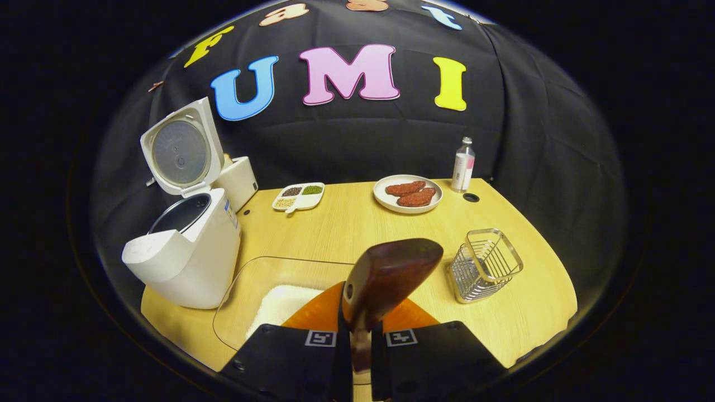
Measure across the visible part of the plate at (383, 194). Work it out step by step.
True span ≈ 20.2 cm
Edge pixels: (373, 194), (442, 194)
Apparent span = 442 - 373 = 69 px
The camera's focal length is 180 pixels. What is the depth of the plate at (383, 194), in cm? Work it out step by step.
Distance from the camera = focal length · true span / apparent span = 180 · 20.2 / 69 = 52.7 cm
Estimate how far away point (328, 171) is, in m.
0.677
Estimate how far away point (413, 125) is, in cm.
60.0
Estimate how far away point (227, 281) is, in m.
0.246
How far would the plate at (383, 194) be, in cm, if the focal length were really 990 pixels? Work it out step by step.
Distance from the camera = focal length · true span / apparent span = 990 · 20.2 / 69 = 289.8 cm
